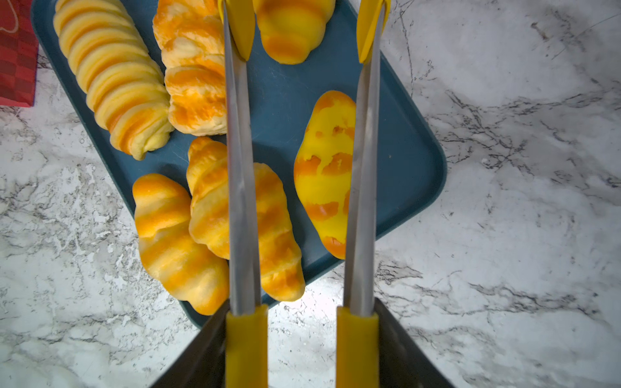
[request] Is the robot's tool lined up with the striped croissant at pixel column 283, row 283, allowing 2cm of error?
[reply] no
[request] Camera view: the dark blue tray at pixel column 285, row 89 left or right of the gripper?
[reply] The dark blue tray at pixel column 285, row 89? left.
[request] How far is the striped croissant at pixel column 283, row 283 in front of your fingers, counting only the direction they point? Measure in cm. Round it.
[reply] Approx. 6cm.
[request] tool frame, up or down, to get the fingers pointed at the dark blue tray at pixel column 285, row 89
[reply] It's up.
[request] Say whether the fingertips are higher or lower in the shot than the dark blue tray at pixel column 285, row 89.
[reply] In the shot, the fingertips appear lower than the dark blue tray at pixel column 285, row 89.
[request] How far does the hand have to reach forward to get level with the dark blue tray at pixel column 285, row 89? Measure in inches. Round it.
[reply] I'd say 6in.
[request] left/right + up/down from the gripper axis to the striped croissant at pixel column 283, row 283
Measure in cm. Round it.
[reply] Move 2cm left and 5cm down.
